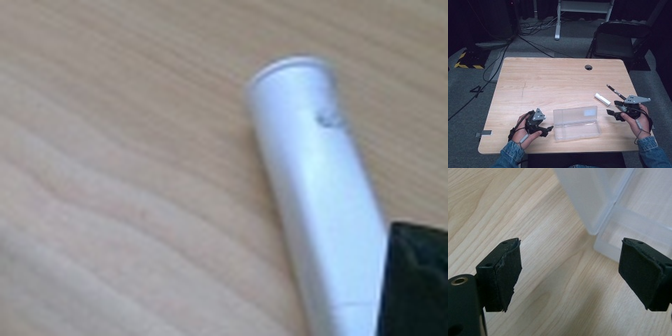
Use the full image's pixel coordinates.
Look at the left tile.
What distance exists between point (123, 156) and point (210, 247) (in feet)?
0.134

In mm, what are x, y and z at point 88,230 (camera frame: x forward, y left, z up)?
(200, 37, -17)

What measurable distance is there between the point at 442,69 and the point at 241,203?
9.0 cm

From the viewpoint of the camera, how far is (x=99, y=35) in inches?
10.03

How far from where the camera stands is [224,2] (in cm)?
27.3

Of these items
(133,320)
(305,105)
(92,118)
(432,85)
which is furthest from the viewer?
(432,85)

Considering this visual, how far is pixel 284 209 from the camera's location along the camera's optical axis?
19.9 centimetres

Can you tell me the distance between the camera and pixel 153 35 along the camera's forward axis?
25.7 centimetres

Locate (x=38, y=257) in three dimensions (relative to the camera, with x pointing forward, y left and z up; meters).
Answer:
(0.192, 0.050, -0.024)

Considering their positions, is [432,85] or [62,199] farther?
[432,85]

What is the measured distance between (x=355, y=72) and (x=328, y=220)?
0.084 m

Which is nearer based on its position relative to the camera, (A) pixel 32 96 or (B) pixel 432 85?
(A) pixel 32 96

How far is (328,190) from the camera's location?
7.46 inches

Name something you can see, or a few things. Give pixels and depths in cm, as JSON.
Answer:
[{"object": "tube", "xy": [321, 203], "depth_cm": 18.7}]

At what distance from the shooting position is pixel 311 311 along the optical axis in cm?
18.0

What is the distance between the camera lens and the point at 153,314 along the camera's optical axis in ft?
0.607

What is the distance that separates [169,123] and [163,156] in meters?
0.014

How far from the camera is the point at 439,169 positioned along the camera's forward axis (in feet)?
0.749
